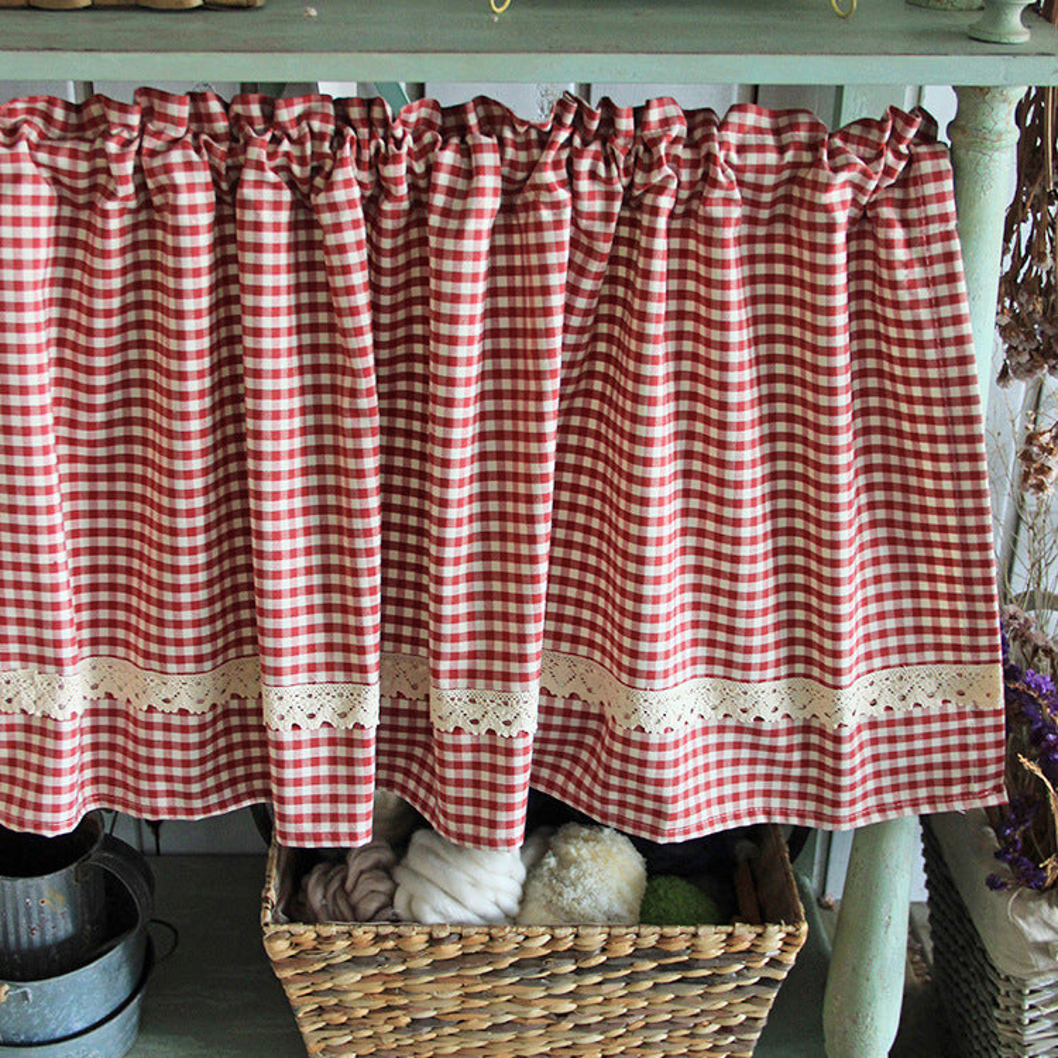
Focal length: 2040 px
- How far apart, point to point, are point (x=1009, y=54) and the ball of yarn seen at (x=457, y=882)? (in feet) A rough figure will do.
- Around 2ft.
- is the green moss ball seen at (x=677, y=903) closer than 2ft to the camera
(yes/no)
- No.
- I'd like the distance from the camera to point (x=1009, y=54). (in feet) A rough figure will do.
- Around 4ft.
